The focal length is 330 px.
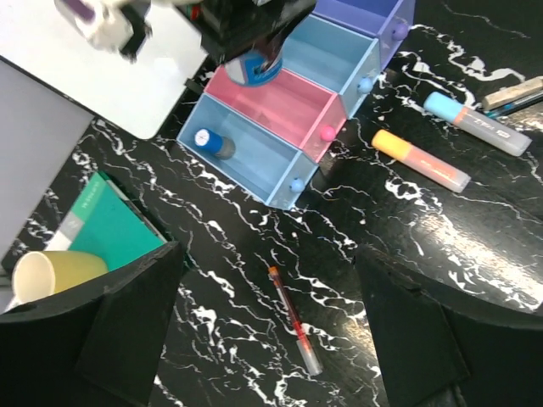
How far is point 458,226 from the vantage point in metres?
0.38

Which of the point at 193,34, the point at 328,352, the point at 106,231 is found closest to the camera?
the point at 328,352

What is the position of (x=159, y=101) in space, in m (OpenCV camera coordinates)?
(-0.174, -0.161, 0.504)

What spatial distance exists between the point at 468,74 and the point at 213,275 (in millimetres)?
423

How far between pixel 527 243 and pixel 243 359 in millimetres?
367

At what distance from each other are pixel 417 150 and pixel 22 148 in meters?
0.62

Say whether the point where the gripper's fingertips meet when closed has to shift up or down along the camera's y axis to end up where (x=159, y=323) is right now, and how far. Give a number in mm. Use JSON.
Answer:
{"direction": "down", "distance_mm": 23}

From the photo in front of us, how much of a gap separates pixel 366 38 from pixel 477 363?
1.270 ft

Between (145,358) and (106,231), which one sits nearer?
(145,358)

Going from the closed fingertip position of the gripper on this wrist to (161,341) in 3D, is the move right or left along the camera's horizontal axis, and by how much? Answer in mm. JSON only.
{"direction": "left", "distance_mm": 40}

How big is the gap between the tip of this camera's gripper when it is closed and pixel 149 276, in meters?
0.06

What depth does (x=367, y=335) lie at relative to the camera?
1.294 feet

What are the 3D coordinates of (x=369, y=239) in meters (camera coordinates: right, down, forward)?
(0.120, 0.041, 0.410)

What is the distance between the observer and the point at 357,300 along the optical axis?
15.92 inches

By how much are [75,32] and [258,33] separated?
34.3 centimetres

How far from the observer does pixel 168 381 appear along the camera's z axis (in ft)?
1.56

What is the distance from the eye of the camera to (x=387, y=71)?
0.43 m

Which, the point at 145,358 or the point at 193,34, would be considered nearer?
the point at 145,358

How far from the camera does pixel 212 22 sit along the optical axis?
21.2 cm

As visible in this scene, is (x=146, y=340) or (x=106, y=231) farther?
(x=106, y=231)

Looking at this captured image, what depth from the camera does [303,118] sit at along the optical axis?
0.46 m

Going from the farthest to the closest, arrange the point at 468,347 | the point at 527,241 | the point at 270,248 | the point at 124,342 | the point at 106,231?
the point at 106,231 > the point at 270,248 > the point at 527,241 > the point at 124,342 > the point at 468,347

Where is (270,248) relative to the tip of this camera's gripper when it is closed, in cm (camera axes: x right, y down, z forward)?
(-0.2, 3.8, 30.4)

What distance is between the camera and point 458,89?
0.40 metres

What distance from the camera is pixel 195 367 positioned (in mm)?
465

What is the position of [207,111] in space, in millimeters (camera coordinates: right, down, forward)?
(-91, -133, 462)

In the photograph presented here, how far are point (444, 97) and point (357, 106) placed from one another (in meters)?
0.10
